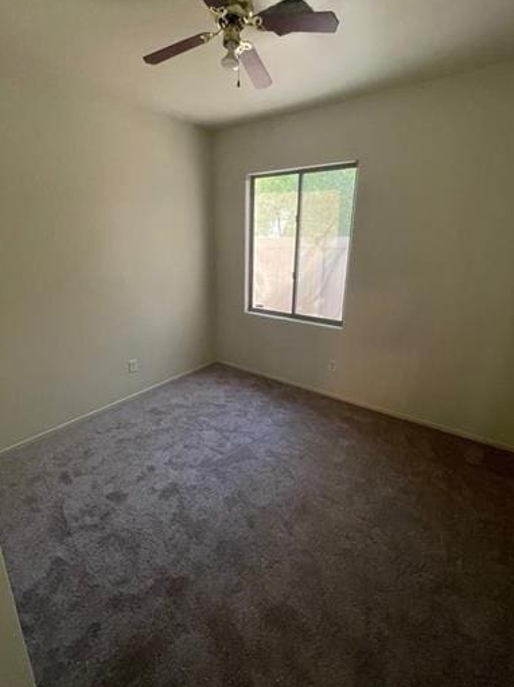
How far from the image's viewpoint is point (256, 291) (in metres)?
3.73

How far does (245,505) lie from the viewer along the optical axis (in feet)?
6.47

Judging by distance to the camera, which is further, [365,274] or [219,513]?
[365,274]

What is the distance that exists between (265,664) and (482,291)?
253cm

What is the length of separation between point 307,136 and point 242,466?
9.19 ft

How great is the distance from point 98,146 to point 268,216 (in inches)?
65.9

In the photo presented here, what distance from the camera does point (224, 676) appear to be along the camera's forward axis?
121cm

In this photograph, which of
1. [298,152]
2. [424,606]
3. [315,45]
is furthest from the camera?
[298,152]

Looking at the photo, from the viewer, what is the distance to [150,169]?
9.49ft

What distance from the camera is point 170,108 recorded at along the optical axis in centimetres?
275

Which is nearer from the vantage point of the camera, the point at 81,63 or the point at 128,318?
the point at 81,63

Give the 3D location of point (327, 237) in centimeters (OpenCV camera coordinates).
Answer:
(65, -100, 311)

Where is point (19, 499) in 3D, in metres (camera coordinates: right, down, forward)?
(-1.43, 0.93, 1.94)

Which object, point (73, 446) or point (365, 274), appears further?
point (365, 274)

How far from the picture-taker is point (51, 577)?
151cm

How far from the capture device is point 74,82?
7.33ft

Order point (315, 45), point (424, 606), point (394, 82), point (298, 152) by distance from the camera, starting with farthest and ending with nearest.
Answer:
point (298, 152) > point (394, 82) > point (315, 45) > point (424, 606)

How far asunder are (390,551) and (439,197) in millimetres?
2336

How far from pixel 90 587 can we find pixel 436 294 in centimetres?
283

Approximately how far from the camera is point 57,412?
2.61 meters

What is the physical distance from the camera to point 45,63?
2.00m

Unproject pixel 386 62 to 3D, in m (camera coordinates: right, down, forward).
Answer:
(0.82, -1.79, 2.08)

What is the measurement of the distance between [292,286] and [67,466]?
8.24 ft
